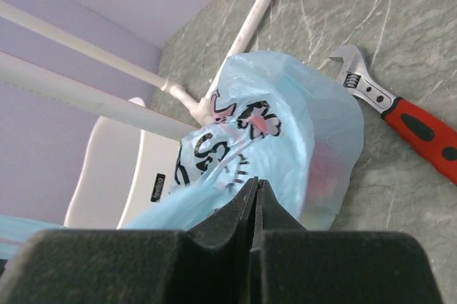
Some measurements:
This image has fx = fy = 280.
Point to the red-handled wrench, then give the depth in cm.
(438, 142), 25 centimetres

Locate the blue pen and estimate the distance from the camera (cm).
No blue pen in view, so I can't say.

